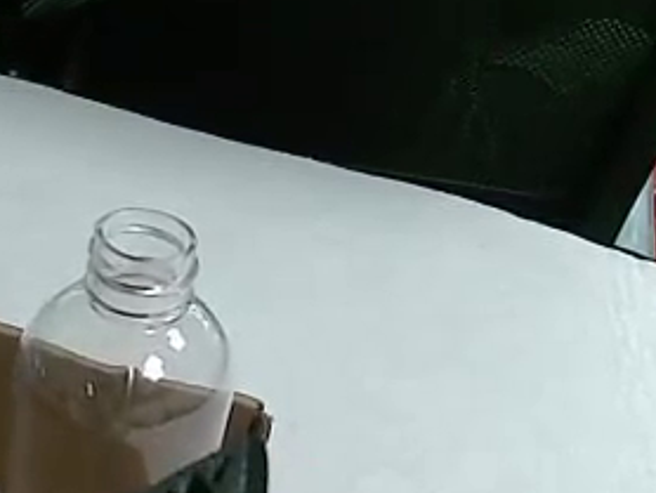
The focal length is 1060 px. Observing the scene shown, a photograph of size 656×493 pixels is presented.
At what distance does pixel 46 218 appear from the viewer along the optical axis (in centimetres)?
39.1

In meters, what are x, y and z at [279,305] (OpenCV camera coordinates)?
(-0.017, 0.021, 0.377)

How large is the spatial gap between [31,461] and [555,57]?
441 millimetres

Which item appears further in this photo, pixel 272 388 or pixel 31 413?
pixel 272 388

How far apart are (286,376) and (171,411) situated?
0.502 feet

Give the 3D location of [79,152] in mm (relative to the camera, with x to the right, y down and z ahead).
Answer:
(-101, -38, 436)

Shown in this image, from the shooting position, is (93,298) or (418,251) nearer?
(93,298)

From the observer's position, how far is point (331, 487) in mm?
306

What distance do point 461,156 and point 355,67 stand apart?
3.46 inches

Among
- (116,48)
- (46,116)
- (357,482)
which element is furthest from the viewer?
(116,48)

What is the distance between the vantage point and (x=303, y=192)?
0.45 meters

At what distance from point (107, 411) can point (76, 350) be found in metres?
0.01

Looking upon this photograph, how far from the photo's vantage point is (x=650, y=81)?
0.57 metres

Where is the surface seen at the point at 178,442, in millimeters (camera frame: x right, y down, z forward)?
(-28, 36, 196)

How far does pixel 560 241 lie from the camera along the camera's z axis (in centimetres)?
45.6

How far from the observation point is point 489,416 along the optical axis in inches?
13.75

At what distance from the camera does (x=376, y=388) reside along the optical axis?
349 mm

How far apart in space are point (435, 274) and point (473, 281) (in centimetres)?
1.5

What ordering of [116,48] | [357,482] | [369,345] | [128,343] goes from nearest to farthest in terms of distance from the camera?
[128,343]
[357,482]
[369,345]
[116,48]

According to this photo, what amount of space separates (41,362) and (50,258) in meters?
0.18

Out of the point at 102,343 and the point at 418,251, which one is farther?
the point at 418,251

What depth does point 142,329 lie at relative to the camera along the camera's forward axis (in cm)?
18.6

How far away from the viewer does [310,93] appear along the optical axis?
616 millimetres
